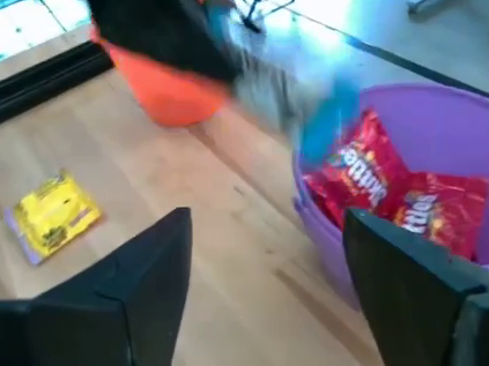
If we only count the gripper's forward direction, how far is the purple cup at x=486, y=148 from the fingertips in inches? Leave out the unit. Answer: 5.6
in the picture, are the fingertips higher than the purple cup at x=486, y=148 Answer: no
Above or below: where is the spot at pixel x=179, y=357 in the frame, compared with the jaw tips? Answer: below
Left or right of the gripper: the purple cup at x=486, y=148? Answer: right
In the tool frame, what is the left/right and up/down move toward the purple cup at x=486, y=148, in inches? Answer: 6.1 to the right / 1.0 down
